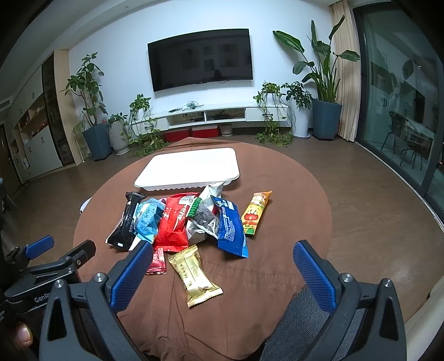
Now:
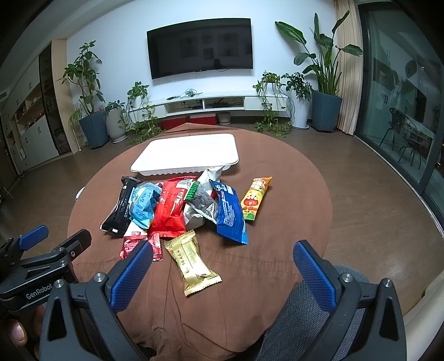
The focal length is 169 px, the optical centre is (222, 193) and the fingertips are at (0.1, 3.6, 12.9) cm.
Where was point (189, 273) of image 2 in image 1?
[192, 286]
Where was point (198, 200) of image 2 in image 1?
[200, 216]
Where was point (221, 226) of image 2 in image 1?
[222, 241]
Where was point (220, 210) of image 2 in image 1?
[221, 225]
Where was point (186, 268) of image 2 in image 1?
[189, 281]
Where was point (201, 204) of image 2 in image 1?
[203, 220]
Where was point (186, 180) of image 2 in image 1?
[188, 197]
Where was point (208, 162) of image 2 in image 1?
[210, 178]
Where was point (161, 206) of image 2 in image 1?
[165, 222]
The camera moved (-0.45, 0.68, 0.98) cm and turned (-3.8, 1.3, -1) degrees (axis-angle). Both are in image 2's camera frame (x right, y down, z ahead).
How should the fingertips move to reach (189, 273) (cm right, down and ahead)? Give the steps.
In image 1: (192, 286)
Lens distortion: too large to triangulate
Depth by eye ≈ 17.8 cm
Right of the camera ≈ -3.8 cm
Down from the camera ≈ 9.3 cm
From the fingertips = (right, down, depth) − fingertips = (-3.8, 9.3, 17.8) − (0.1, 3.6, 12.9) = (-3.9, 5.7, 4.9) cm
Is that point where the fingertips would close? no
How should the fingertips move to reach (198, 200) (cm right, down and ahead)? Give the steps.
In image 1: (200, 216)
Lens distortion: small
Without the rotation = (200, 216) rotated by (3.8, -1.3, 1) degrees = (196, 204)
Parallax in y = 204 − 200 = 4 px, too small to triangulate
Depth by eye ≈ 20.8 cm
Right of the camera = (x − centre x) × depth / focal length = (198 − 222) × 20.8 / 169 = -3.0 cm
Down from the camera = (y − centre y) × depth / focal length = (200 − 193) × 20.8 / 169 = 0.9 cm
From the fingertips = (right, down, depth) − fingertips = (-3.0, 0.9, 20.8) − (0.1, 3.6, 12.9) = (-3.1, -2.7, 7.9) cm
Is that point where the fingertips would close? no
